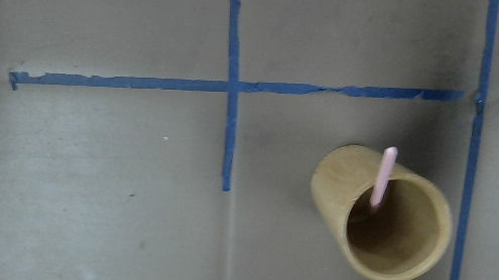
Question: Quick check: width of the cup, in inches? Tell me briefly.
Answer: Approximately 3.1 inches.

Question: How far from the camera would you say the cup is, in inches? Tell me briefly.
Answer: The camera is 15.7 inches from the cup.

